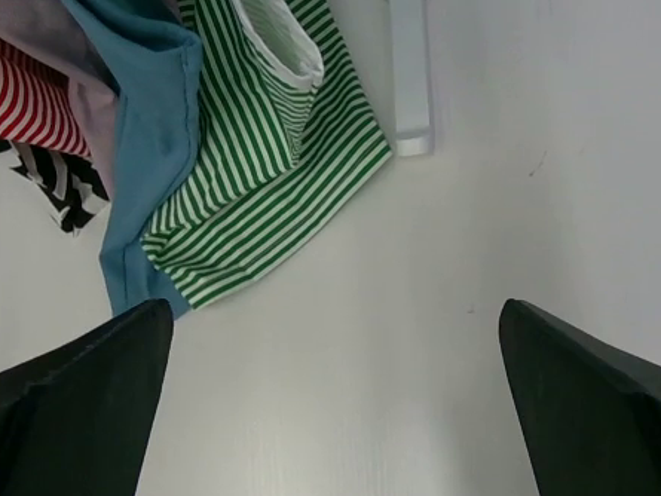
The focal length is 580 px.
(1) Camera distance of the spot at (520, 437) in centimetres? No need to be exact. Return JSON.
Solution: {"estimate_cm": 43}
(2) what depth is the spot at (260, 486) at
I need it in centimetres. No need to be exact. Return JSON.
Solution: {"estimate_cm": 47}
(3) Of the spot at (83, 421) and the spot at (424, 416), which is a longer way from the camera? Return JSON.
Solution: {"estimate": "spot at (424, 416)"}
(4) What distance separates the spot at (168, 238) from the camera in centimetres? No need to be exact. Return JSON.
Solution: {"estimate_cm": 51}
